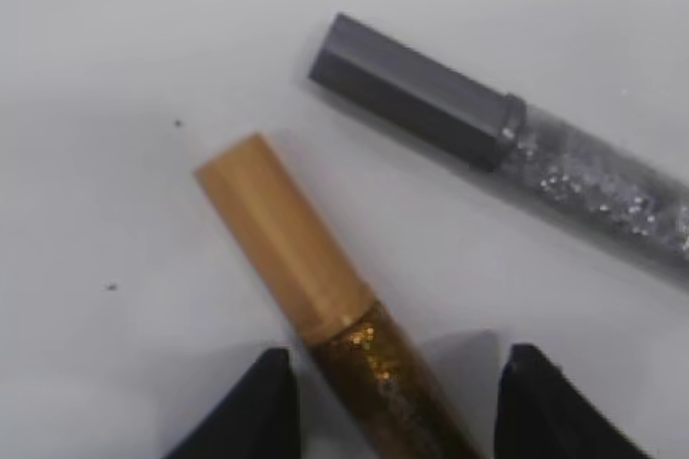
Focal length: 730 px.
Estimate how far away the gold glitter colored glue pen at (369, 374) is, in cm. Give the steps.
Actual span ≈ 1.4 cm
Opposite edges: (336, 398), (412, 346)
Span in pixels = sqrt((412 - 336)^2 + (398 - 346)^2) = 92 px
Distance = focal length * actual span / span in pixels = 730 * 1.4 / 92 = 11.1 cm
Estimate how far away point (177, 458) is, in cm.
8.4
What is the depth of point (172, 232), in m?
0.12
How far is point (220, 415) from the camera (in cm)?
9.3
